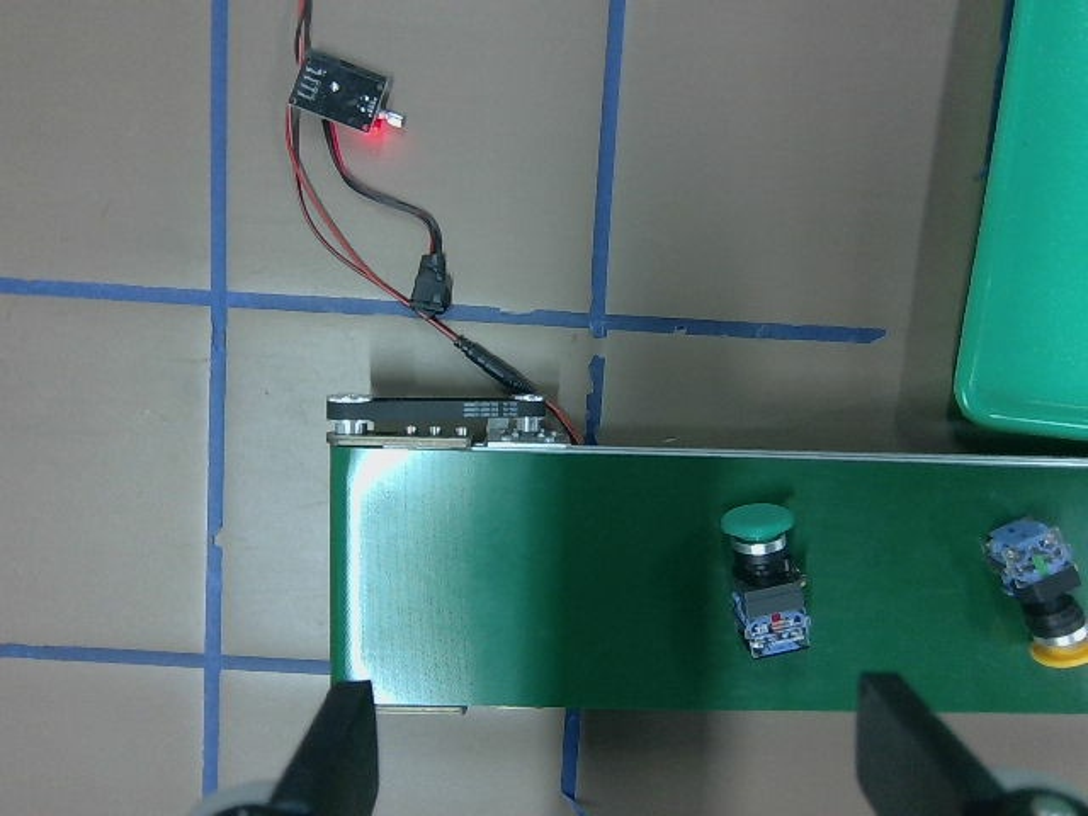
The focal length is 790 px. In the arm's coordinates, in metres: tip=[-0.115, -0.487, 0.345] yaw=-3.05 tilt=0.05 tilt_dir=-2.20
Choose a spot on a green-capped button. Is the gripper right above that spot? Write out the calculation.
Green-capped button: pixel (753, 522)
Where the gripper would land: (558, 477)
Error right in the picture ≈ 0.106 m
Error up in the picture ≈ -0.026 m
Picture right, in the arm's axes = (cos(yaw), sin(yaw)) = (cos(-3.05), sin(-3.05)) = (-0.996, -0.091)
Picture up, in the arm's axes = (-sin(yaw), cos(yaw)) = (0.091, -0.996)
Move = error right × picture right + error up × picture up = 0.106 × (-0.996, -0.091) + (-0.026) × (0.091, -0.996) = (-0.108, 0.016) m
Goal = tip + move = (-0.115, -0.487) + (-0.108, 0.016) = (-0.223, -0.471) m
Length of the move = √((-0.108)² + 0.016²) = 0.109 m
Lined up (within 0.02 m)? 0.109 ≥ 0.02, so no
